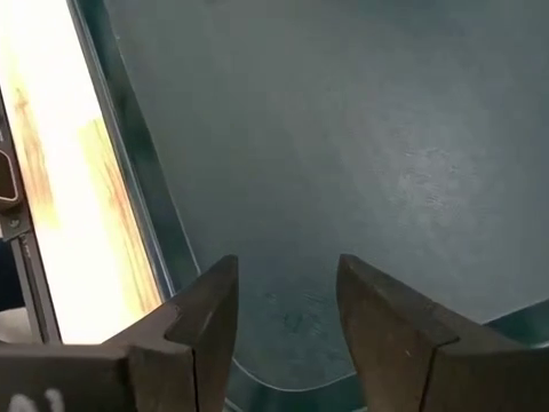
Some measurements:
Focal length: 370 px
The estimated depth of the point at (4,134) from the camera is 289 millimetres.
Relative to the camera, the point at (370,248) sits at a depth of 225 millimetres.
From the viewpoint of this photo, the point at (185,52) is 274 millimetres away.
The point at (215,185) has a depth from the camera of 250 millimetres.
From the lens, the point at (172,275) is about 236 millimetres away.
The point at (104,267) is farther from the camera than the point at (547,278) by 46 millimetres.
